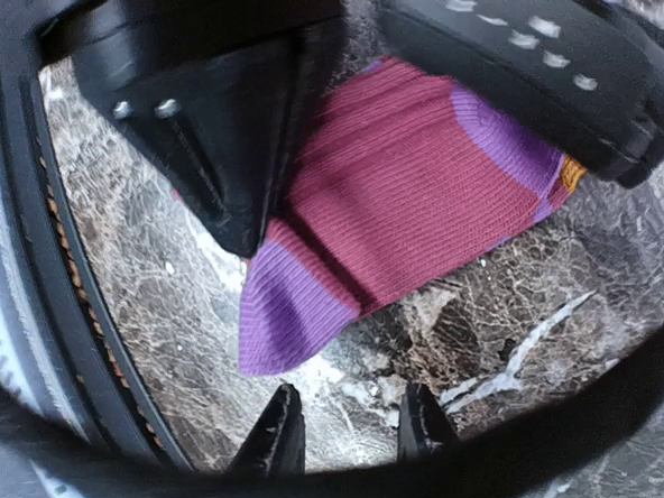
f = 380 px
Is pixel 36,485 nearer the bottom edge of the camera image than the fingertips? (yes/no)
Yes.
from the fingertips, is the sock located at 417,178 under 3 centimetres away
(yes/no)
No.
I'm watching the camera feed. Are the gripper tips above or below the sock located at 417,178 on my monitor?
Below.
